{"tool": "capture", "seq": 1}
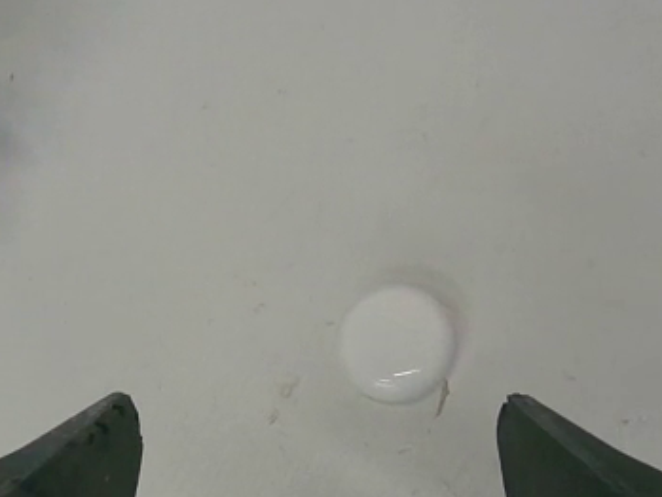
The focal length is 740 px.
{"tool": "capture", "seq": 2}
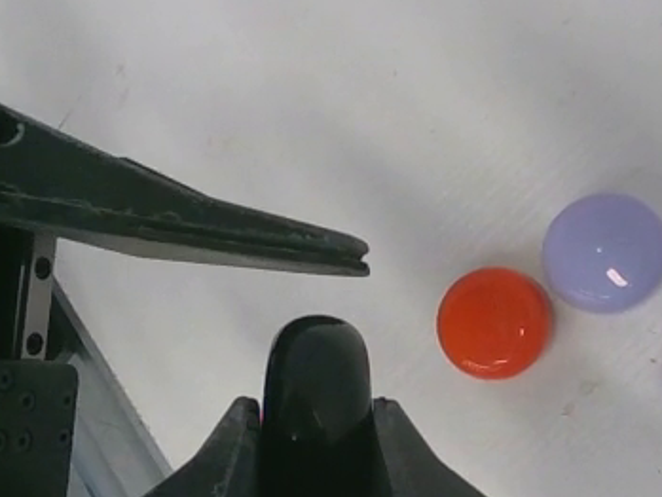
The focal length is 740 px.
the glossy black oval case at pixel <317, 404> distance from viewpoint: 12.9cm
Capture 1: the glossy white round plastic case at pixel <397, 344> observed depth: 30.2cm
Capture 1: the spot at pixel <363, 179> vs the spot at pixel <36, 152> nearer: The spot at pixel <363, 179>
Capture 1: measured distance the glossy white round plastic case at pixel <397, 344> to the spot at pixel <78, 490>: 20.5cm
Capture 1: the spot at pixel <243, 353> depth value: 33.1cm
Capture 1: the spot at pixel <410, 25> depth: 38.2cm
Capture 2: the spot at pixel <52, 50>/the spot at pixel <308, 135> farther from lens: The spot at pixel <52, 50>
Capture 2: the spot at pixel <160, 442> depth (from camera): 41.3cm
